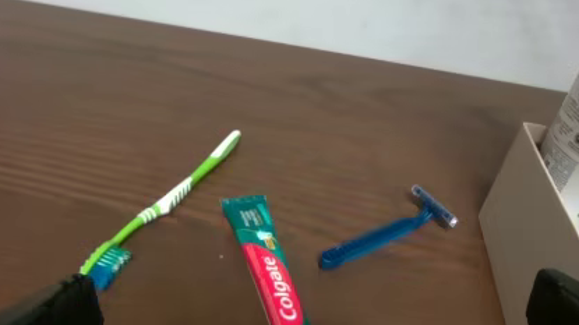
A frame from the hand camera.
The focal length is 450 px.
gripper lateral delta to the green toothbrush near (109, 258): 4.7 inches to the left
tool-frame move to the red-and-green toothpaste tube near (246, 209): 1.6 inches to the left; 4.7 inches down; 7.7 inches forward
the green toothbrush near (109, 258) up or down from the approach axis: Down
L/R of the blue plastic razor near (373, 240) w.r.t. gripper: Right
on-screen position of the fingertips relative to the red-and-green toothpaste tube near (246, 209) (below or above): Below
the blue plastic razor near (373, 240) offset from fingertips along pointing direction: 7.4 inches
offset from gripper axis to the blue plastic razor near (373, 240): 2.0 inches to the right; 5.4 inches down
